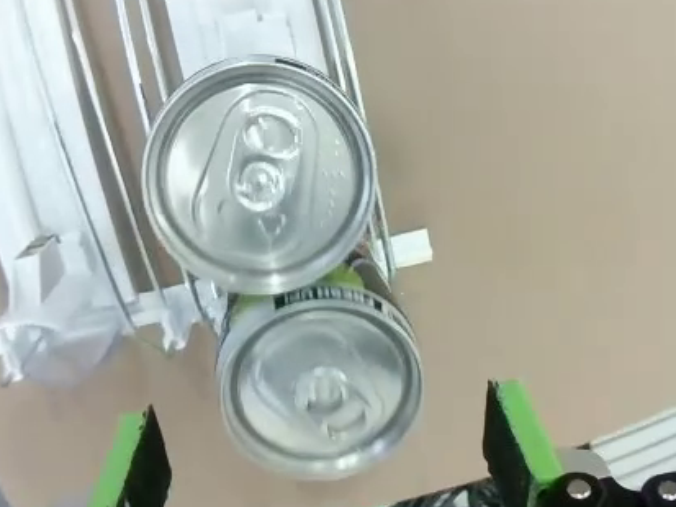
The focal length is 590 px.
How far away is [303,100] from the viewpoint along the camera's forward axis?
5.12 inches

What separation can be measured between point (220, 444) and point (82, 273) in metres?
0.125

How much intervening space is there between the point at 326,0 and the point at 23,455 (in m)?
0.310

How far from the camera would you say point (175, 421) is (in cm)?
31.5

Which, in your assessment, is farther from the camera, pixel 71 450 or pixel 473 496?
pixel 473 496

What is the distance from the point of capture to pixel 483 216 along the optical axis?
300 millimetres

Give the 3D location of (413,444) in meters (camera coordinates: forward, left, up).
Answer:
(0.338, -0.046, -0.113)

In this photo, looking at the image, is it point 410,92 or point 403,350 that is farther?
point 410,92

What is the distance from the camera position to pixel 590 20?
0.275 m

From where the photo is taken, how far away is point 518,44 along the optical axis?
27.5 cm

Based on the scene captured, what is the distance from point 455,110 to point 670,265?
0.171 metres

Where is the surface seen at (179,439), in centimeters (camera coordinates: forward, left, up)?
(31.9, 9.0, -10.7)

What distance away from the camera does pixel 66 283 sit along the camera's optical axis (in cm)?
27.7

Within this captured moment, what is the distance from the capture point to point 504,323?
0.321m

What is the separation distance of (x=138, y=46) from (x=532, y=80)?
0.194 metres

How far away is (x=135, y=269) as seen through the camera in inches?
11.11

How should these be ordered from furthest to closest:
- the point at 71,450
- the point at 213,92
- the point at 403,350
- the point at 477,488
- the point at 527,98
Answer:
the point at 477,488, the point at 71,450, the point at 527,98, the point at 403,350, the point at 213,92

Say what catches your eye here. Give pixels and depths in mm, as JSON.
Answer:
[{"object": "dispenser", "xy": [51, 149], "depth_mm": 258}]
